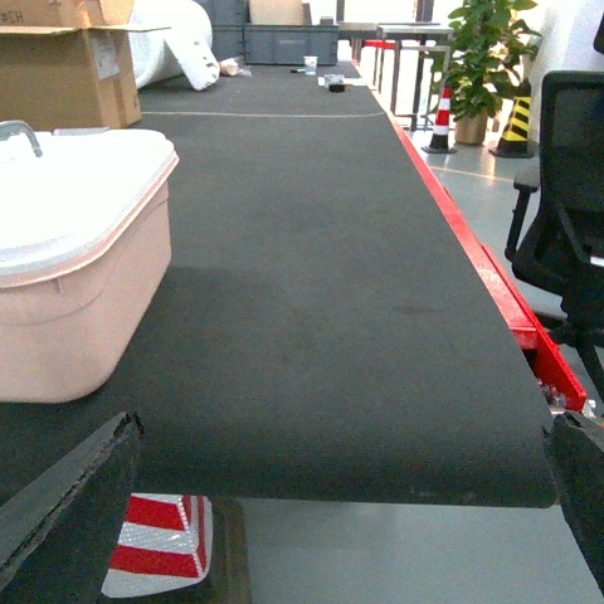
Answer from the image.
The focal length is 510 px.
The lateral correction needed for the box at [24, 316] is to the left.
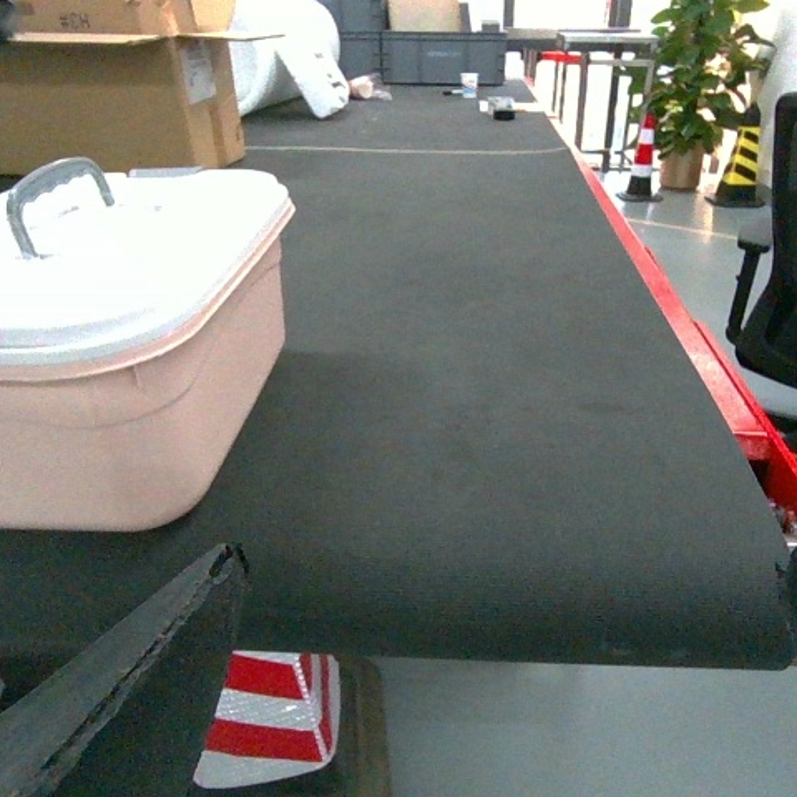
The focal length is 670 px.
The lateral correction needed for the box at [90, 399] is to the left.
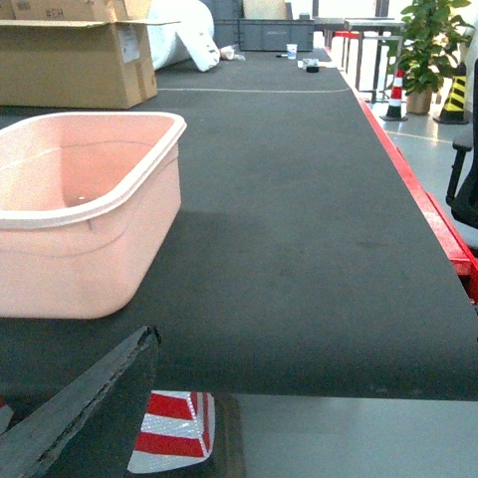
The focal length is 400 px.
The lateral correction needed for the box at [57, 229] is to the left.
